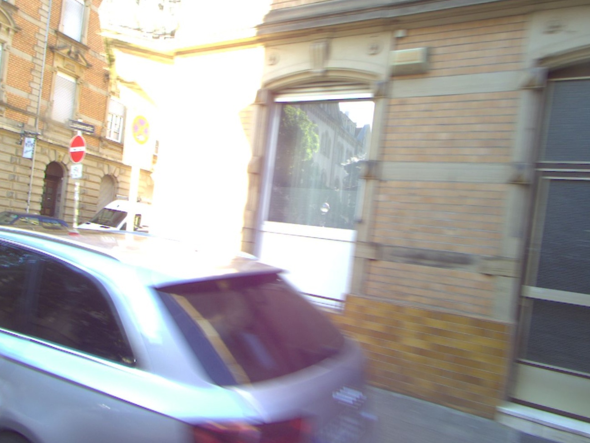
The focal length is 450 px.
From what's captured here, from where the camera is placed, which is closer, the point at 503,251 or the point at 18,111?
the point at 503,251

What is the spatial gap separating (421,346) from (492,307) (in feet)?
2.52

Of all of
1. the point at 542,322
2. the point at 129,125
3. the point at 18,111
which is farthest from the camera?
the point at 18,111

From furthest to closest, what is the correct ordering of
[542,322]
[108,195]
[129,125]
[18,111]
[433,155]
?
[108,195]
[18,111]
[129,125]
[433,155]
[542,322]

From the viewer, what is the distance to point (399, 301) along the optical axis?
497 cm

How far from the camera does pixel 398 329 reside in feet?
15.8

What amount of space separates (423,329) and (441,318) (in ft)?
0.68

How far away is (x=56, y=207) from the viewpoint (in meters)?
20.2

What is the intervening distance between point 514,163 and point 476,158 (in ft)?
1.14

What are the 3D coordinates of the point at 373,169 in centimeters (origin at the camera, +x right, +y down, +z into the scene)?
(85, -56, 515)

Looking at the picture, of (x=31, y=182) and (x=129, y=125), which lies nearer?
(x=129, y=125)

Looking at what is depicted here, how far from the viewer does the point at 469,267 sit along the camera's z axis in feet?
15.3

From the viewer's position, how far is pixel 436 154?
4.97 m

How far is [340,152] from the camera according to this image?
20.1 feet

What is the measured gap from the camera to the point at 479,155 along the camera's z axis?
478 cm

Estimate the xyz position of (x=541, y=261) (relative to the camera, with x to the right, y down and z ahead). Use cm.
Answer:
(235, 38, 455)

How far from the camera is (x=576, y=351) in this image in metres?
4.40

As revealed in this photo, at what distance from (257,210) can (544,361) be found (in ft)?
11.6

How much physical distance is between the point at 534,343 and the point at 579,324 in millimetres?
410

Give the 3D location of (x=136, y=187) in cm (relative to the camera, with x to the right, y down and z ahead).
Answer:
(-865, -180, 2379)

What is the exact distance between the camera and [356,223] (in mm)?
5805

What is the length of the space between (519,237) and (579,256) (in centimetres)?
53

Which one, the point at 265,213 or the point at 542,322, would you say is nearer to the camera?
the point at 542,322
